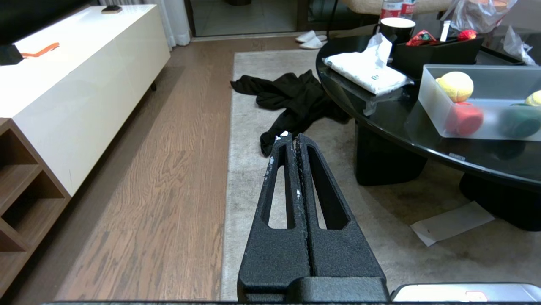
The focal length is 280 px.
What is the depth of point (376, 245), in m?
0.812
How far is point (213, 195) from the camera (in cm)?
98.8
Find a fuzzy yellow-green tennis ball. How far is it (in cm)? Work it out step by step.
Pixel: (455, 81)
Opposite edges: (448, 73), (468, 98)
Size in the image = √((468 − 448)² + (98 − 73)²) = 32 px
Actual size ≈ 6.0 cm
Depth = focal length × actual size ÷ size in the image = 280 × 6.0 ÷ 32 = 52.5 cm
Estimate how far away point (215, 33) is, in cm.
231.2
